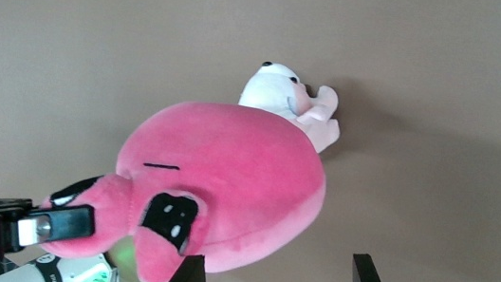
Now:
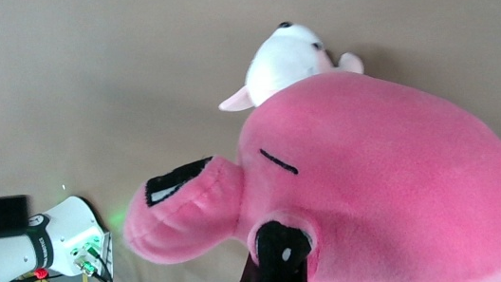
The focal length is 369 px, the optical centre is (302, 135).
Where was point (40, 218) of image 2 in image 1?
[51, 256]
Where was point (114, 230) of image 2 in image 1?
[121, 266]
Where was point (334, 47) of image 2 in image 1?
[312, 81]
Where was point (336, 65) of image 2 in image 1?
[314, 95]
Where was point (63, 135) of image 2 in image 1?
[74, 177]
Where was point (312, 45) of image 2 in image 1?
[290, 79]
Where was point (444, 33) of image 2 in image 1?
[402, 64]
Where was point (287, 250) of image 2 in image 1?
moved
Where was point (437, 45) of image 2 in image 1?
[397, 74]
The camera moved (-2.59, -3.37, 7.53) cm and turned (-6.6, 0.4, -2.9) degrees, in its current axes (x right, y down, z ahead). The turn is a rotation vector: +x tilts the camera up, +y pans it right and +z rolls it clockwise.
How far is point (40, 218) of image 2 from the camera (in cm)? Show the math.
In image 1: (51, 256)
Lens distortion: small
Without the rotation = (51, 256) rotated by (6.6, -0.4, 2.9) degrees = (50, 198)
Parallax in y = 198 - 218 = -20 px
Pixels from centre = 198 - 135 = 63 px
Depth = (focal length * move down - pixels from centre * move ahead) / parallax = (369 * (-3.37) - 63 * 7.53) / (-20) = (-1243.53 - 474.39) / (-20) = -1717.92 / (-20) = 85.9 cm
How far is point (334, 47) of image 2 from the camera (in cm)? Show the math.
In image 1: (312, 81)
Lens distortion: small
Without the rotation = (312, 81) rotated by (6.6, -0.4, 2.9) degrees = (314, 37)
Parallax in x = 314 - 334 = -20 px
Pixels from centre = 314 - 302 = 12 px
Depth = (focal length * move right - pixels from centre * move ahead) / parallax = (369 * (-2.59) - 12 * 7.53) / (-20) = (-955.71 - 90.36) / (-20) = -1046.07 / (-20) = 52.3 cm
